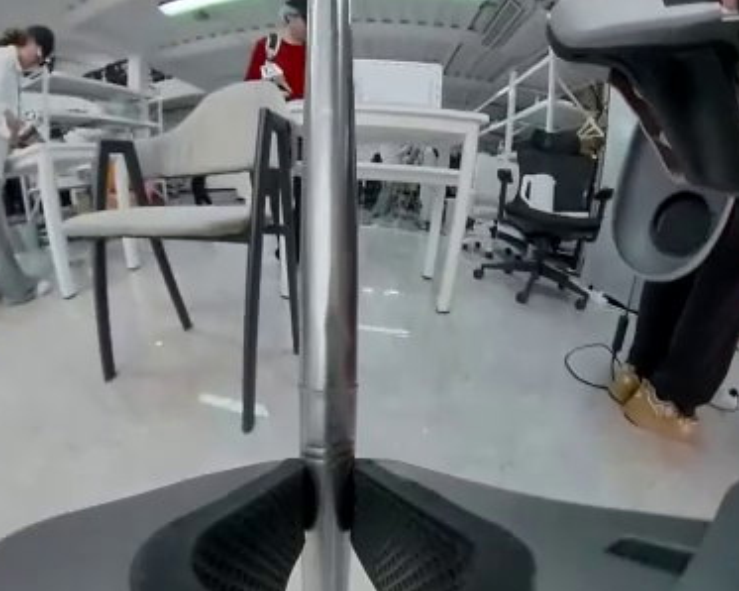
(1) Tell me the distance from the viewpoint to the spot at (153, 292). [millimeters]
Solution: Looks like 1214 mm.
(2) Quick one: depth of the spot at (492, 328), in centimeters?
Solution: Close to 119.8 cm.
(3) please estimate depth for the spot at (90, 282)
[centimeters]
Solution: Depth: 125.5 cm.
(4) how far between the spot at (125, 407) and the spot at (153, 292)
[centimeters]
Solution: It's about 85.5 cm.
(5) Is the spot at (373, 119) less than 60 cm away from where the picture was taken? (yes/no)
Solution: No
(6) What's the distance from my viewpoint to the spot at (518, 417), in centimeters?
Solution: Depth: 70.4 cm.
